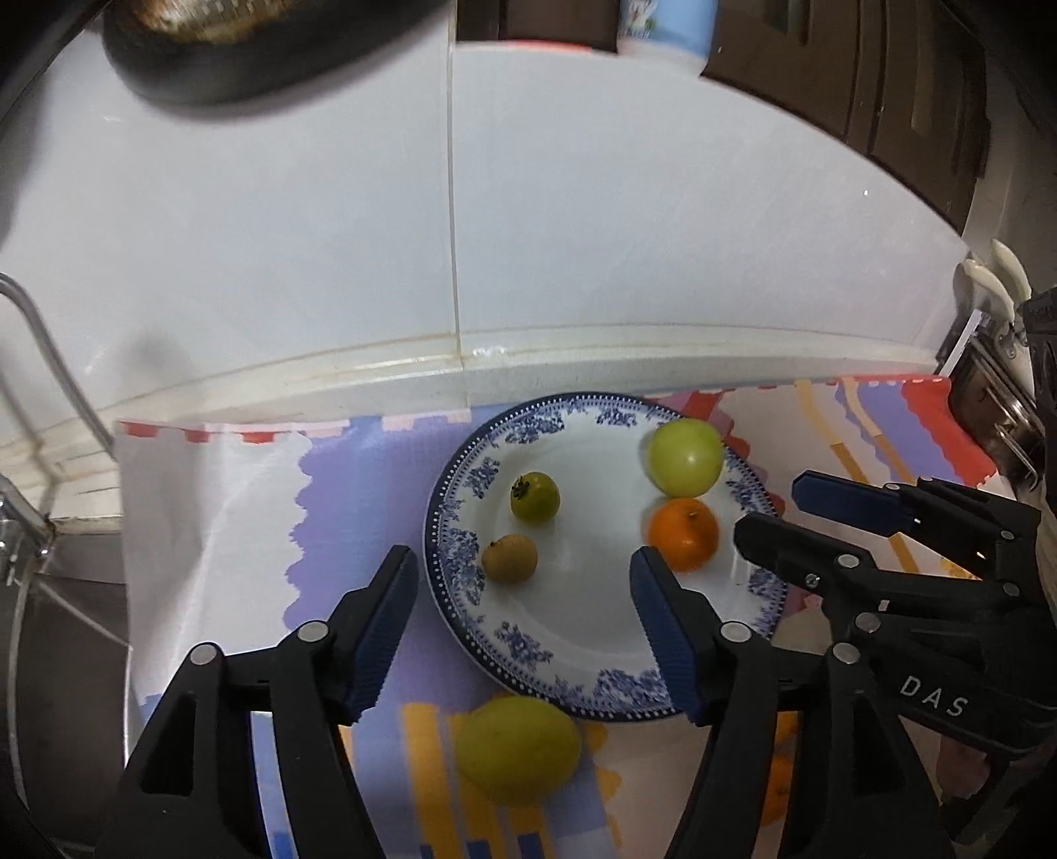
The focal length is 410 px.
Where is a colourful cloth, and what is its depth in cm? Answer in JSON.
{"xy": [372, 472], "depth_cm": 25.0}
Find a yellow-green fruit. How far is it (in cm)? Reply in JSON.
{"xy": [515, 746], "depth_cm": 11.8}
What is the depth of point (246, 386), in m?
0.238
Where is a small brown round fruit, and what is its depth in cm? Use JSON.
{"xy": [512, 559], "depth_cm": 19.7}
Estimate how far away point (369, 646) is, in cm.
7.6
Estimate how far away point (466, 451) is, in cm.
25.1
